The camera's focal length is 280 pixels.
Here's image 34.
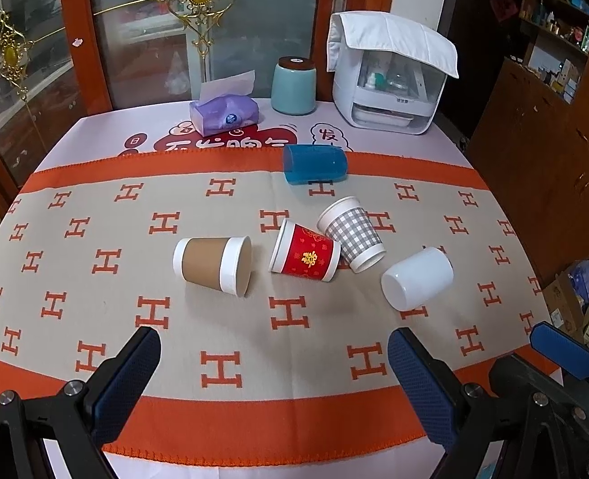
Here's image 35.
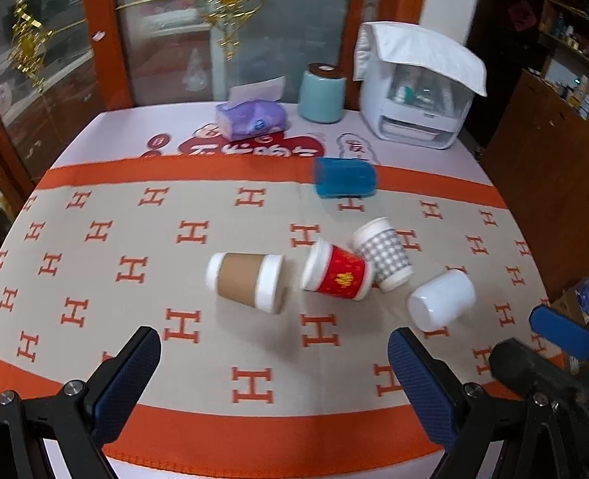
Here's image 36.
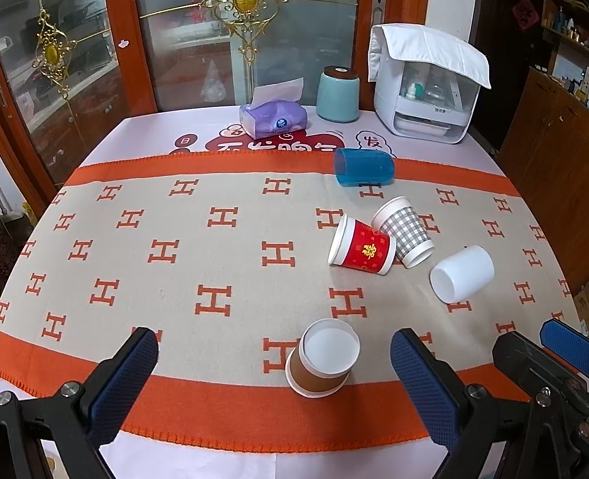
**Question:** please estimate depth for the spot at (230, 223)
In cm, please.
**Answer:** 42.5

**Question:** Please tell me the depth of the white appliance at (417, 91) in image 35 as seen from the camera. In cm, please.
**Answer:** 53.8

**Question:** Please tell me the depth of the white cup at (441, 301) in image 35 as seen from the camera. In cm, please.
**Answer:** 31.9

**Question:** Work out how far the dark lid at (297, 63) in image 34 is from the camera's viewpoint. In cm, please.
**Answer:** 55.8

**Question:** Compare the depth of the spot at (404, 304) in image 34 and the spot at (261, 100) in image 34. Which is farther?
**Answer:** spot at (261, 100) in image 34

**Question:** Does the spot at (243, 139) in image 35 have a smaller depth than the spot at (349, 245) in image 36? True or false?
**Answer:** false

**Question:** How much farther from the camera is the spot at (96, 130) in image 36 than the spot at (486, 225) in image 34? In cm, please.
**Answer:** 71.4

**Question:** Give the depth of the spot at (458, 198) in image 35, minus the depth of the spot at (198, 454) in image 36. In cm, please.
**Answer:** 32.4

